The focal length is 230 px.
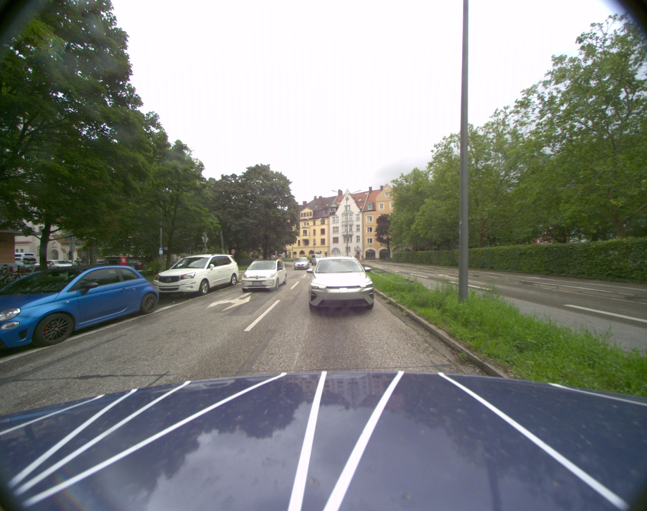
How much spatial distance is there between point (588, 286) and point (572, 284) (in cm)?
68

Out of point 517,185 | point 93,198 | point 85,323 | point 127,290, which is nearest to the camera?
point 85,323

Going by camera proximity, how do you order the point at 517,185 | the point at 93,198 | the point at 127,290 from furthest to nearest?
the point at 517,185 > the point at 93,198 > the point at 127,290

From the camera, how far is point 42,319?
4156 mm

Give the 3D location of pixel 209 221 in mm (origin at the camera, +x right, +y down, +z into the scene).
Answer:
(-8621, -2716, 17018)

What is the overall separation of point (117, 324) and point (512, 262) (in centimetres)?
2164

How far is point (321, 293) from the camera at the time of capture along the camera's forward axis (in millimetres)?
5842

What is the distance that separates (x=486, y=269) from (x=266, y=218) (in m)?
31.2

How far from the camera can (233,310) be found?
7.35 m

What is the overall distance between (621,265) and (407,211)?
23724 millimetres

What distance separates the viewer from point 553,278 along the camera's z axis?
13.2m

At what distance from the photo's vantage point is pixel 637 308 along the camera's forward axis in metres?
6.86

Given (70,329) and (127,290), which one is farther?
(127,290)

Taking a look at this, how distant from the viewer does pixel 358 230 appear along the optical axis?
74886 mm

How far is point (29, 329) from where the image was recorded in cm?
396

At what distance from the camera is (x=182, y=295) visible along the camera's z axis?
8.92 meters

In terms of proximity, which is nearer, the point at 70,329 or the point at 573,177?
the point at 70,329

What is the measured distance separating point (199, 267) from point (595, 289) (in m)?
18.0

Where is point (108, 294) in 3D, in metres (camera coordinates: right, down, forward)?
(-5.19, 0.87, 5.46)

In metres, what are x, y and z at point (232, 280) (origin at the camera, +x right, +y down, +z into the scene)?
(-5.11, 1.22, 12.51)

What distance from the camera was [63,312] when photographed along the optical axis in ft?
14.7

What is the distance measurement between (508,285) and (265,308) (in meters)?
12.5
